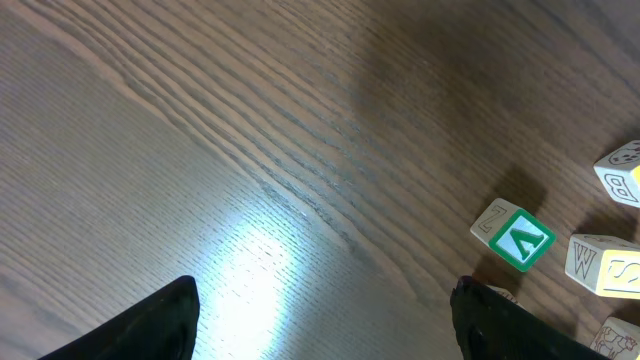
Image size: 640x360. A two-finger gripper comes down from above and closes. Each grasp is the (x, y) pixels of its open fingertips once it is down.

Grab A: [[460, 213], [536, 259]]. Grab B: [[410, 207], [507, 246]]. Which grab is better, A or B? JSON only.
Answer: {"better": "A", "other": "finger_hits_object"}

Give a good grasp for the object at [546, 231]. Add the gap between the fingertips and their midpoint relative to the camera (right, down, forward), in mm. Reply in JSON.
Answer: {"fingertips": [[472, 191], [542, 259]], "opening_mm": 67, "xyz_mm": [124, 30, 216]}

